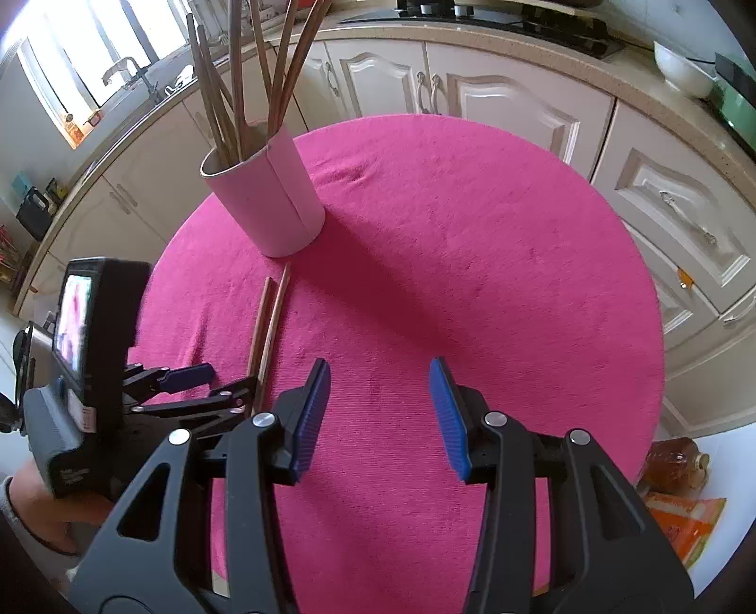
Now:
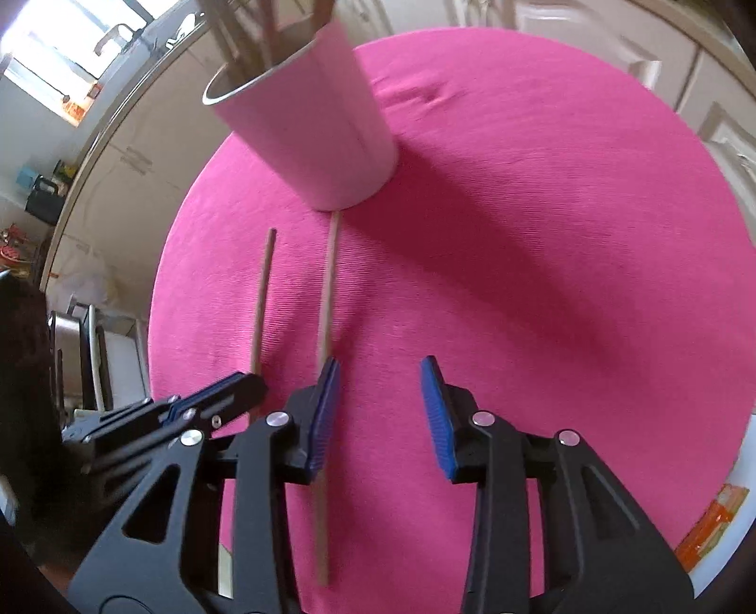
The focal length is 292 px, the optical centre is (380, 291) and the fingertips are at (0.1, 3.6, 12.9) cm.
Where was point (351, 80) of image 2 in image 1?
[293, 173]
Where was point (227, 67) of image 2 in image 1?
[217, 148]
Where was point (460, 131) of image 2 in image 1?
[370, 202]
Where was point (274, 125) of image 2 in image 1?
[241, 197]
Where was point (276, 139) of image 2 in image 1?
[242, 206]
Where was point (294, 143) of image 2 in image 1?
[252, 210]
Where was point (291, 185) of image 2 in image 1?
[251, 238]
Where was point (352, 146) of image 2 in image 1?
[289, 214]
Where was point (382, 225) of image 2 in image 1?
[310, 270]
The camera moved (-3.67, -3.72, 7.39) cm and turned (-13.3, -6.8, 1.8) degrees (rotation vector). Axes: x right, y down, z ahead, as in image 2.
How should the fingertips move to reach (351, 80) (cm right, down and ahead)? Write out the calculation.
In image 1: (293, 173)
Lens distortion: too large to triangulate
Estimated depth ≈ 11.3 cm
Right of the camera ≈ -1.4 cm
Down from the camera ≈ -10.2 cm
From the fingertips = (right, down, depth) − fingertips = (-1.4, -10.2, 11.3) − (0.1, 3.6, 12.9) = (-1.5, -13.8, -1.6) cm
Would closing now pinch that exact spot? no
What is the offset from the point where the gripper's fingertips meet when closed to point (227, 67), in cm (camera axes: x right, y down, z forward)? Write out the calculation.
In image 1: (217, 148)
Lens distortion: too large to triangulate
Estimated depth ≈ 11.2 cm
Right of the camera ≈ -8.7 cm
Down from the camera ≈ -12.8 cm
From the fingertips = (right, down, depth) − fingertips = (-8.7, -12.8, 11.2) − (0.1, 3.6, 12.9) = (-8.8, -16.4, -1.7) cm
Would closing now pinch that exact spot? no
